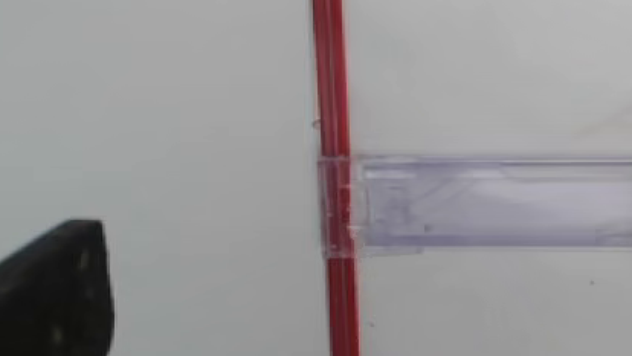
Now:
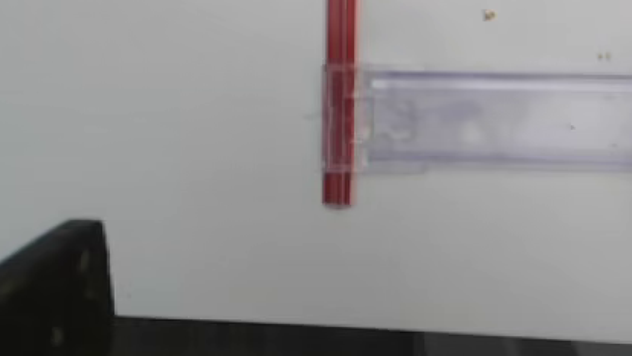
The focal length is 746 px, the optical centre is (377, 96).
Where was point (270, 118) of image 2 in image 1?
out of view
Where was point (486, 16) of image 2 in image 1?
out of view
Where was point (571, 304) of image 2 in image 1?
out of view
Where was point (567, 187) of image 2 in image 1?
out of view
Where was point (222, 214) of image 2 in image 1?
out of view
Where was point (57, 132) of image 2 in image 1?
out of view
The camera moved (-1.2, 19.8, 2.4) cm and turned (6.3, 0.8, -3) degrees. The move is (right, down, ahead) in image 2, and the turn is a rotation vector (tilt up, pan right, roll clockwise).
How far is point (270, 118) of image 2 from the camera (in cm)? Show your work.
In image 1: out of view, so can't triangulate
Estimated depth ≈ 27.1 cm
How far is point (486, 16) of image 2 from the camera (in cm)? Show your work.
In image 1: out of view, so can't triangulate
Estimated depth ≈ 26.1 cm
